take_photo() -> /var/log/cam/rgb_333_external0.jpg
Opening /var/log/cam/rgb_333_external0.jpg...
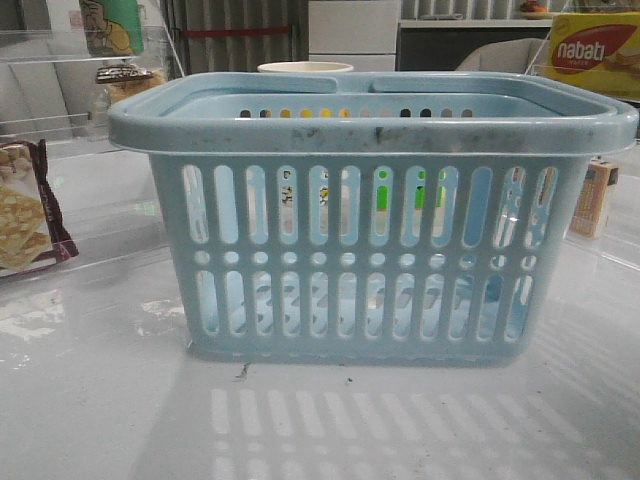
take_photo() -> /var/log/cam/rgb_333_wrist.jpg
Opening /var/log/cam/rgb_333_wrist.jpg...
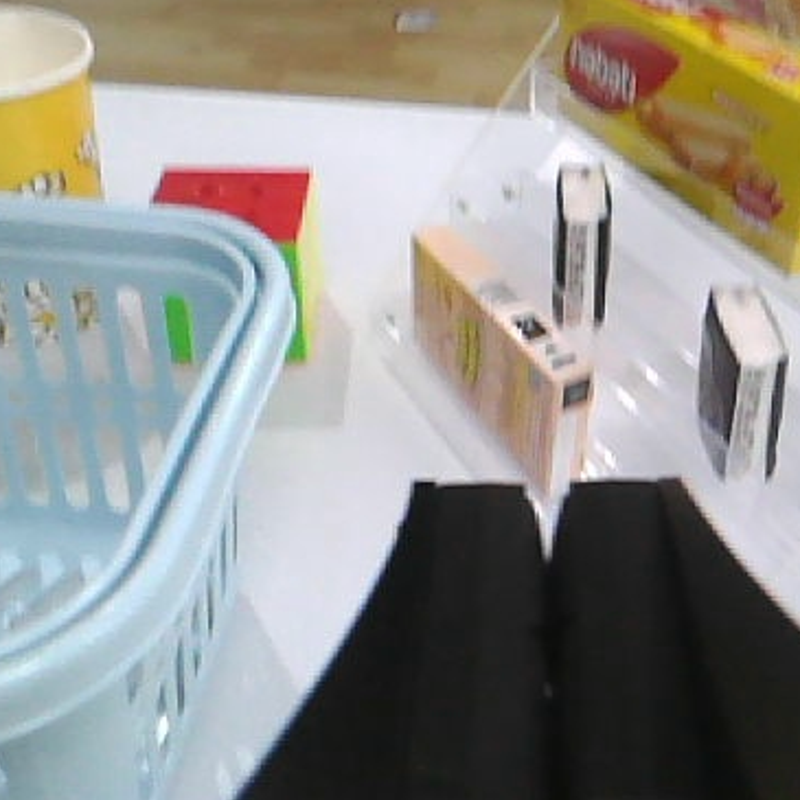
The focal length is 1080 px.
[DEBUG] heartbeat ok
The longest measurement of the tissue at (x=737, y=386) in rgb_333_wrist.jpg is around 0.086 meters.
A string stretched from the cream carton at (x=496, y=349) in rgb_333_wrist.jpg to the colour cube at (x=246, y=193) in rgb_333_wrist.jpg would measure 0.190 meters.
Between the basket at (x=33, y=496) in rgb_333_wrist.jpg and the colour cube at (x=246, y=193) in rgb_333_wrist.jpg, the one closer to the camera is the basket.
